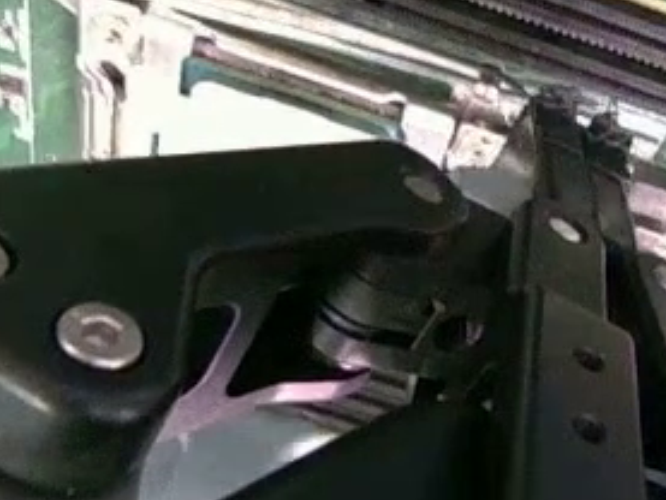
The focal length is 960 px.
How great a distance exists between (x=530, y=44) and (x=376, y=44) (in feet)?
0.092

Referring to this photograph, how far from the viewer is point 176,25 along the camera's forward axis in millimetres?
174

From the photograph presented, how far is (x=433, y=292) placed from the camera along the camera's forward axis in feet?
0.362

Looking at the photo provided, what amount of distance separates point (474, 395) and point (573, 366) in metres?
0.010

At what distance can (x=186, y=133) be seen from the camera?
7.46 inches

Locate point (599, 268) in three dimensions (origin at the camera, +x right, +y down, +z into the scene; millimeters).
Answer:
(33, 2, 114)

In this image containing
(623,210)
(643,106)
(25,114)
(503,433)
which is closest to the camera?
(503,433)

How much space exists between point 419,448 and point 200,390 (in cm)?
2.5

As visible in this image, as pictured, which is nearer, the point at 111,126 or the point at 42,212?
the point at 42,212

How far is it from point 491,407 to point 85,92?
5.05 inches

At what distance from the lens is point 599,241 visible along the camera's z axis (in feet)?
0.396

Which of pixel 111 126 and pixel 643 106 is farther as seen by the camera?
pixel 111 126

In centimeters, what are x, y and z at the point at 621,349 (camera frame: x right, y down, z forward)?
(2.9, 1.0, 9.3)

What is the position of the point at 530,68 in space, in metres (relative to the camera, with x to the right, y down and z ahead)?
(0.034, -0.032, 0.163)

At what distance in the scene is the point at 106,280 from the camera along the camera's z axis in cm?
8.1

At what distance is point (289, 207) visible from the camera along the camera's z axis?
0.099m

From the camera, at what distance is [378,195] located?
0.351ft

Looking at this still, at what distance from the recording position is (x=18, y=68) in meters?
0.198

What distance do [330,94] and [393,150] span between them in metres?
0.065

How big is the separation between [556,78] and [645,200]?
3.0 cm

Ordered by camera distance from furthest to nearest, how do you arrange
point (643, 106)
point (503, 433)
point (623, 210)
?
point (643, 106)
point (623, 210)
point (503, 433)

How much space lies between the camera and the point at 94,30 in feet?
0.585

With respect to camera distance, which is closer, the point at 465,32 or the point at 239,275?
the point at 239,275
